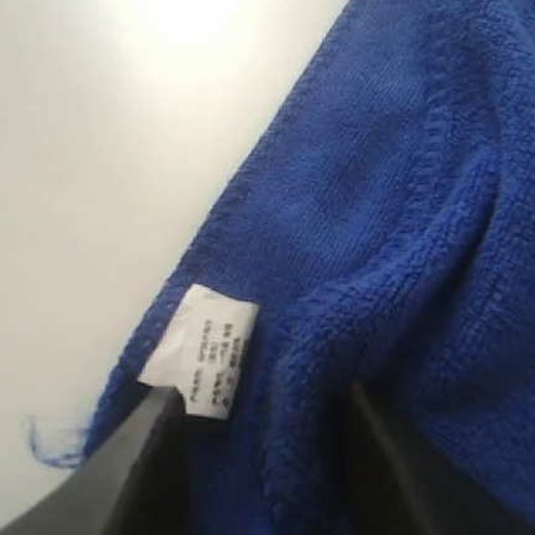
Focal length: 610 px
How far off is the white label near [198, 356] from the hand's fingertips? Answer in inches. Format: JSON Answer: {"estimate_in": 0.9}
